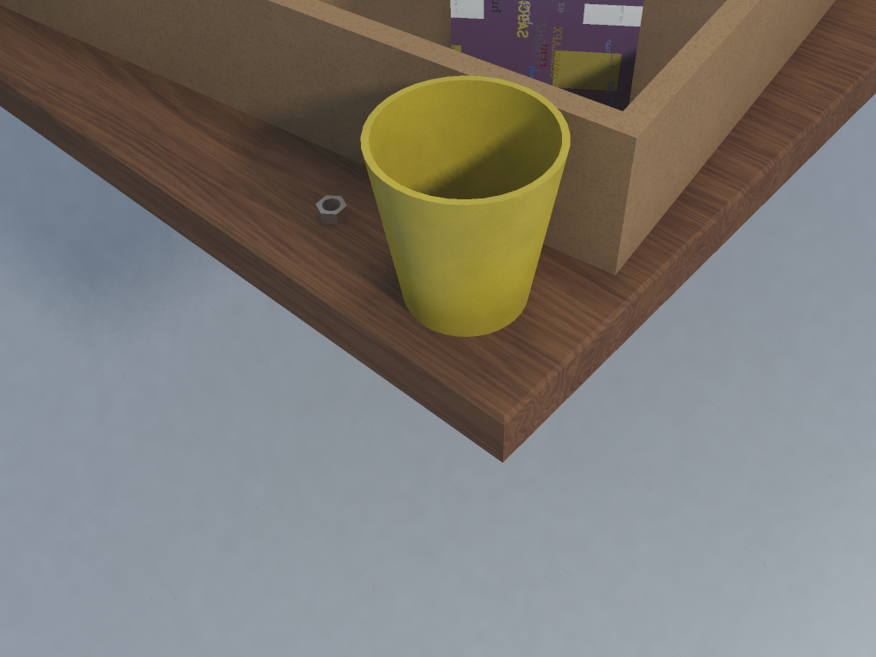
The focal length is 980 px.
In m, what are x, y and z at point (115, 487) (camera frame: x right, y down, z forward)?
(-0.397, 0.196, 1.215)

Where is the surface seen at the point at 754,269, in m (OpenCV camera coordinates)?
(0.462, -0.086, 1.439)

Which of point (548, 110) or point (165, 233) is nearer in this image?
point (548, 110)

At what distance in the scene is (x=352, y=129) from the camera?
478 mm

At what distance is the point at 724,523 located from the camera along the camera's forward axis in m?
1.161

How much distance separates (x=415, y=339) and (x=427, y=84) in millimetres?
104

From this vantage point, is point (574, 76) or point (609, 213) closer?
point (609, 213)

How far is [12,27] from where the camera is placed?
0.584 meters

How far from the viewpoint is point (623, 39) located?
452 millimetres

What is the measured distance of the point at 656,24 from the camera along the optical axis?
0.565m

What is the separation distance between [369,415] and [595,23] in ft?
2.900

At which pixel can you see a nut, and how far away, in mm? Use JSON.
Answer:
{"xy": [332, 204], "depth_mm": 467}

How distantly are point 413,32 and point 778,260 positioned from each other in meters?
1.028

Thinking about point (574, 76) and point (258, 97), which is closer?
point (574, 76)

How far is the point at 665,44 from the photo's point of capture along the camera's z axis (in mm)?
550

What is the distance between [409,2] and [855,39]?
0.257m

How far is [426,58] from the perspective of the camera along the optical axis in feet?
1.375

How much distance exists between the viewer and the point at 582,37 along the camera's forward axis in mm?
454
